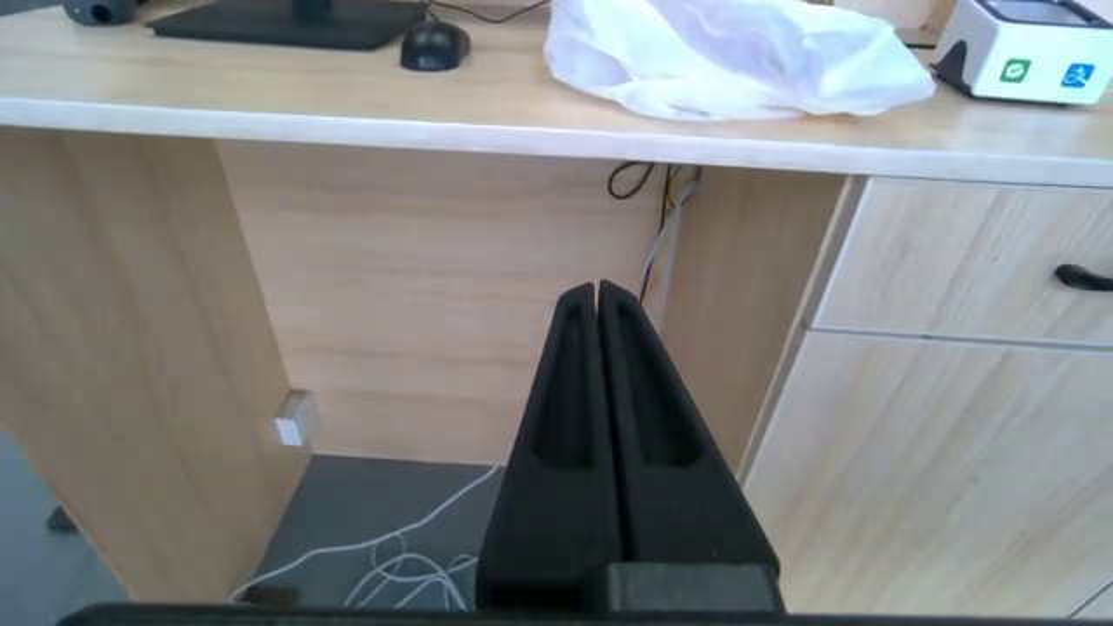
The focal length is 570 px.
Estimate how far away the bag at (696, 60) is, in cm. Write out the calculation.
Real size ≈ 24.6 cm
Edges: (546, 60), (917, 60)
Size in the image = 917 - 546 = 371 px
Depth = focal length · real size / size in the image = 570 · 24.6 / 371 = 37.8 cm
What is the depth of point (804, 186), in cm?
46.9
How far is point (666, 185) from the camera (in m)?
0.912
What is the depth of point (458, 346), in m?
1.153
